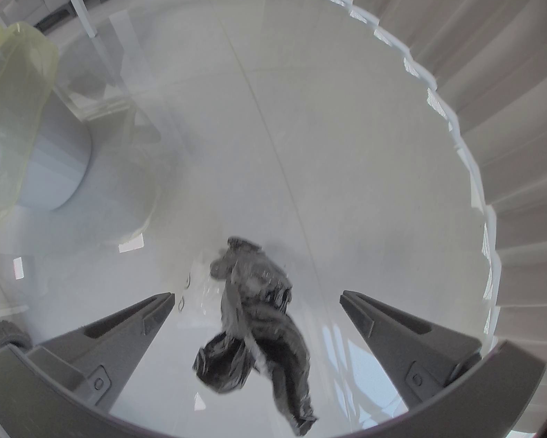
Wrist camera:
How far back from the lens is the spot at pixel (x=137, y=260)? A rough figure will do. 210 millimeters
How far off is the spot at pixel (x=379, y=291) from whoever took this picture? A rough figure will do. 281 millimeters
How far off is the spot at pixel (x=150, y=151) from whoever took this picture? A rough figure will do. 233 millimeters
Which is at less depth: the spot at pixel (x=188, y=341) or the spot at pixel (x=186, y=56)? The spot at pixel (x=188, y=341)
